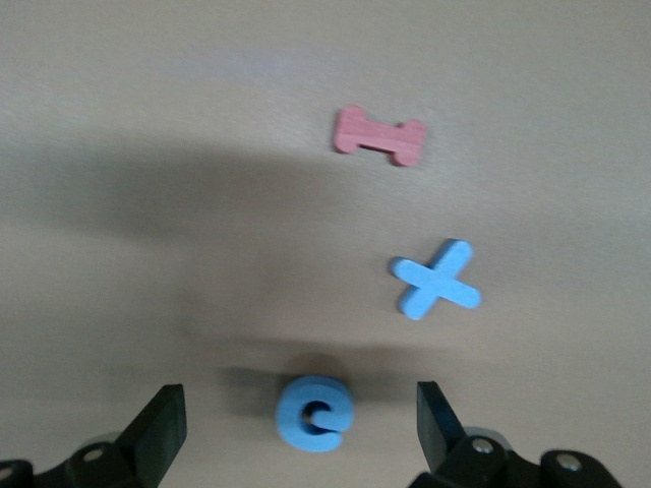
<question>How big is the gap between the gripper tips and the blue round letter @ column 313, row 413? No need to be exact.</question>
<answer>I estimate 1 cm.</answer>
